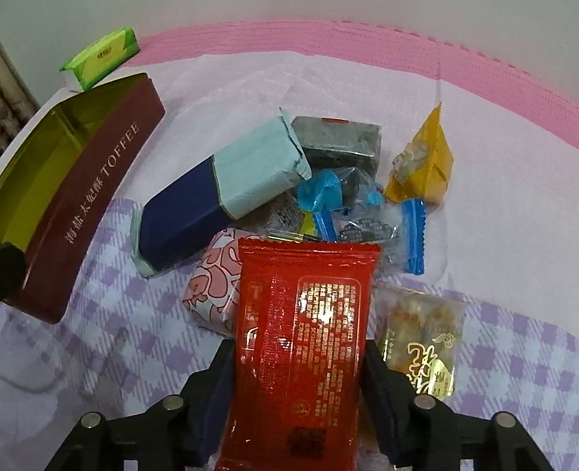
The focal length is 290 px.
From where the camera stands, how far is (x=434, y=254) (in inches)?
6.05

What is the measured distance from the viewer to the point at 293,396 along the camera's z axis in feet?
0.313

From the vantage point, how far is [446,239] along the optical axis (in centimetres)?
15.8

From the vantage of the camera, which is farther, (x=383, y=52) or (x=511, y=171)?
(x=383, y=52)

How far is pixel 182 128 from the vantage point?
24.0cm

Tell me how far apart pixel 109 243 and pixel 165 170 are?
2.81 inches

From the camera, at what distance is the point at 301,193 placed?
15.4cm

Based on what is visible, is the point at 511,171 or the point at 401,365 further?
the point at 511,171

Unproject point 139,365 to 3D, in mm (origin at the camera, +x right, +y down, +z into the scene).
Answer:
(-85, 70, 134)

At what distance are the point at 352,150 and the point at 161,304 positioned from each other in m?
0.144

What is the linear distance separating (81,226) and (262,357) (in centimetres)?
17.2

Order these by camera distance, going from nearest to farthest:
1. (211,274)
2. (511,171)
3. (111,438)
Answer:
(111,438)
(211,274)
(511,171)

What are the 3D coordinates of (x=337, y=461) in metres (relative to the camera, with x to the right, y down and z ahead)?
(0.018, 0.084, 0.083)

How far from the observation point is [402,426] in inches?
2.43

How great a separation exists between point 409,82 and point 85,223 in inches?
12.69

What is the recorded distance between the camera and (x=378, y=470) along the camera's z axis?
0.095m

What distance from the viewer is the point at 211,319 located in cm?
12.7

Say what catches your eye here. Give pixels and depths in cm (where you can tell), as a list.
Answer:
- green tissue pack (102, 59)
- clear gold-printed packet (426, 343)
- red packet (299, 357): 10.1 cm
- pink patterned packet (210, 282): 13.3 cm
- orange packet (426, 160): 14.4 cm
